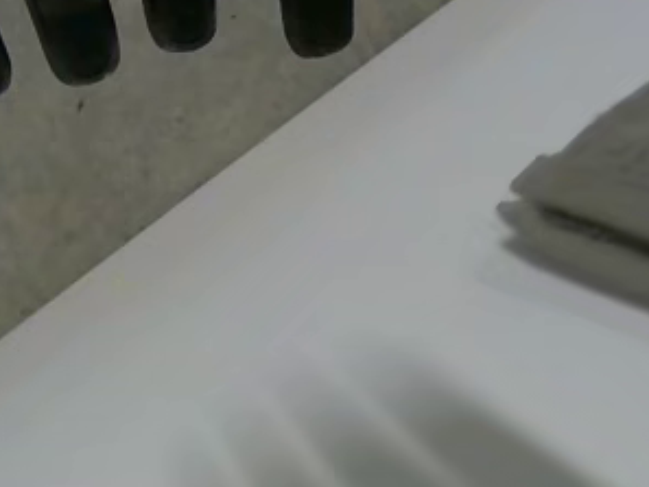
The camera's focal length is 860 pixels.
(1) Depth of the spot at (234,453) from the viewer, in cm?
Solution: 29.8 cm
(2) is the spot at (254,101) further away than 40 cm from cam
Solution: Yep
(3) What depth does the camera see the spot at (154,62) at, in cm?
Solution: 64.5 cm
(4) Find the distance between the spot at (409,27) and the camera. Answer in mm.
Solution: 706 mm
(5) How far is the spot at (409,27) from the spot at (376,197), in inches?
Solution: 12.3 in
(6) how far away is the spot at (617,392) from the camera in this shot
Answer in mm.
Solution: 218 mm
